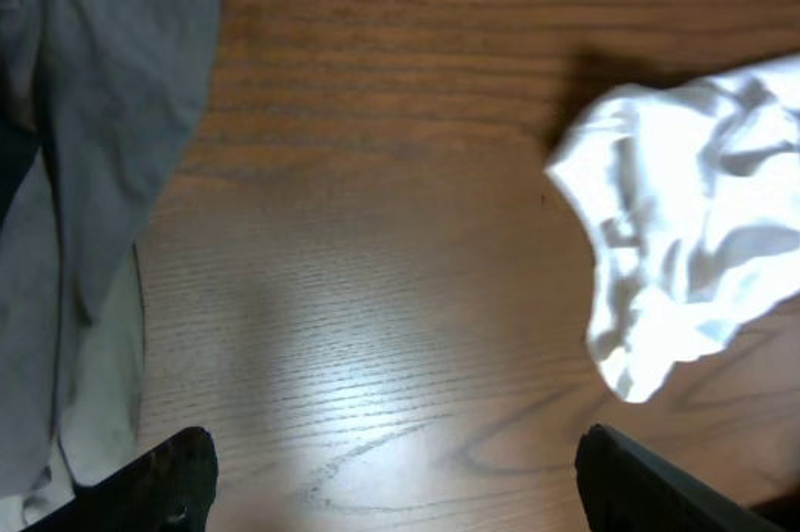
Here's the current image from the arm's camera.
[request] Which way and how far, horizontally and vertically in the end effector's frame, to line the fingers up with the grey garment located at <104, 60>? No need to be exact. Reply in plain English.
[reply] Aligning the claw with the grey garment located at <104, 60> in the tool frame takes 0.13m to the left and 0.06m up.
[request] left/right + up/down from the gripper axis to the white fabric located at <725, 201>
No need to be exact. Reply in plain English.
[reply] The alignment correction needed for the white fabric located at <725, 201> in the end effector's frame is 0.22m to the right and 0.03m down.
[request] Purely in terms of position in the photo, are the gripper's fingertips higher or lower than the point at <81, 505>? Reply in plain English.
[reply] The gripper's fingertips are higher in the photo.
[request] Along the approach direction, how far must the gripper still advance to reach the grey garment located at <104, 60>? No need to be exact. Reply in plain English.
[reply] The remaining forward travel before the fingers are even with the grey garment located at <104, 60> is 0.16m.
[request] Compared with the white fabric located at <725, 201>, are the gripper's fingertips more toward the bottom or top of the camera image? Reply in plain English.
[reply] The gripper's fingertips are nearer the bottom of the camera image than the white fabric located at <725, 201>.
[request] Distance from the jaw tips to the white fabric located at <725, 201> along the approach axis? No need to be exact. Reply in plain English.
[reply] The forward distance from the fingertips along the approach axis to the white fabric located at <725, 201> is 0.25m.
